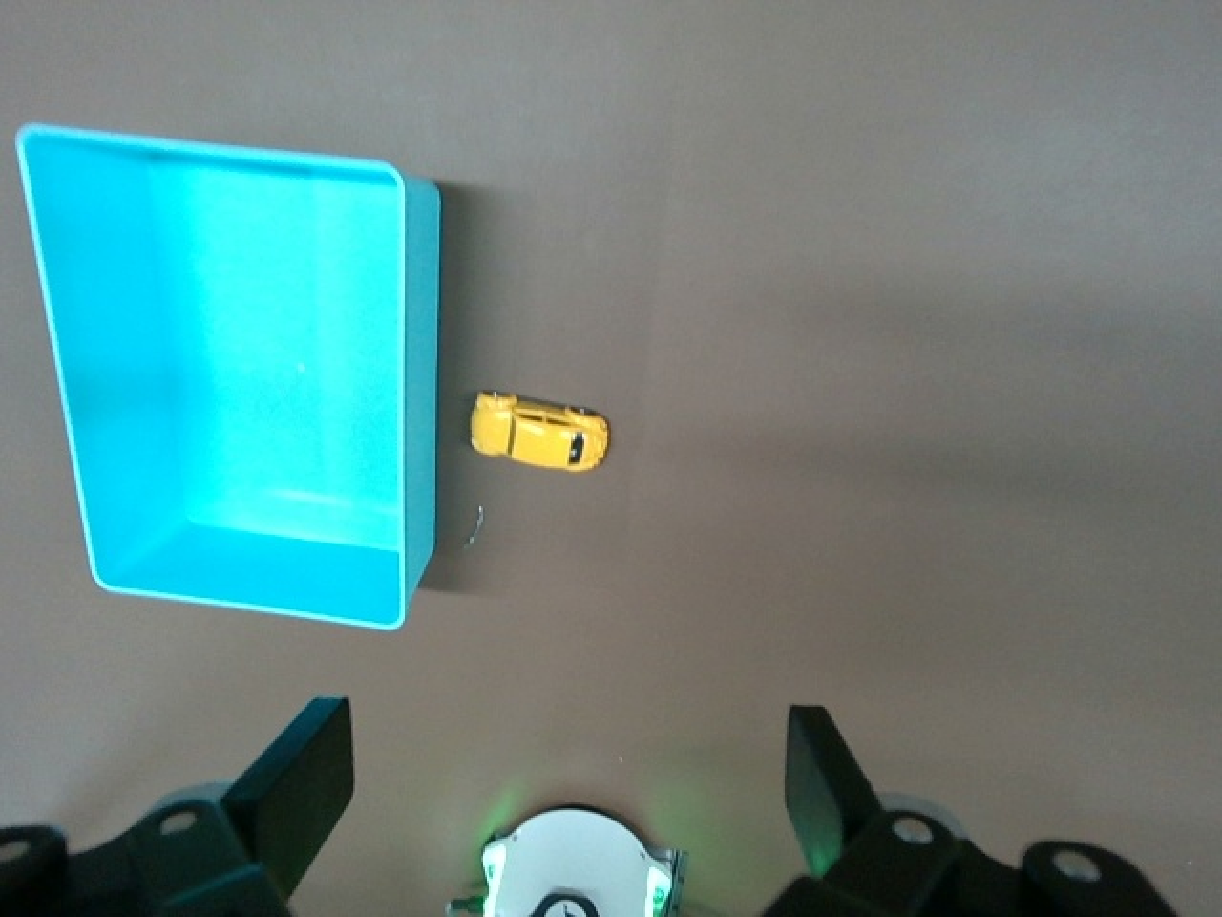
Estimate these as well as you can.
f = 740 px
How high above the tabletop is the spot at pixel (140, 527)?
2.5 inches

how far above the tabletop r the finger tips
16.7 inches

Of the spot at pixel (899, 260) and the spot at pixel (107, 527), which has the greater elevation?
The spot at pixel (107, 527)

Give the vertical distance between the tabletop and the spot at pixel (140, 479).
2.2 inches

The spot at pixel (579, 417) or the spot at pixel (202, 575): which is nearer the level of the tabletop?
The spot at pixel (579, 417)

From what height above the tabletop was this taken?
21.8 inches

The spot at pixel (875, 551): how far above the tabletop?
0.0 inches

